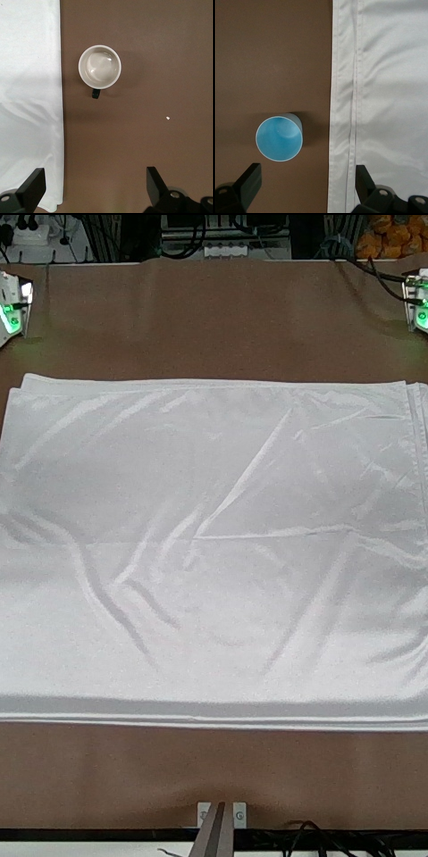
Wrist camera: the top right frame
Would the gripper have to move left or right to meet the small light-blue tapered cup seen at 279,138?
left
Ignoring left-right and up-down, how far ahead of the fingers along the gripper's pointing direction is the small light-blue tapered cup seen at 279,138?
7.4 inches
